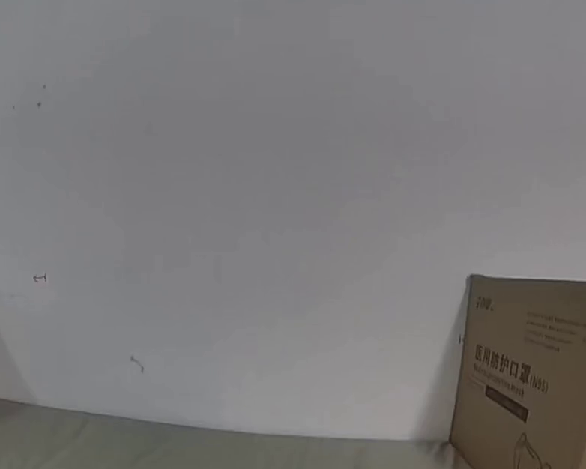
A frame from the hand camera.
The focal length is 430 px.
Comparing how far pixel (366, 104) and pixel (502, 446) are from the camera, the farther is pixel (366, 104).
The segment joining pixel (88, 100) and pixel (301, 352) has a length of 98.0 cm.
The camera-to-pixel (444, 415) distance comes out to 111.1 cm.
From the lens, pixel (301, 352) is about 112.4 cm away.
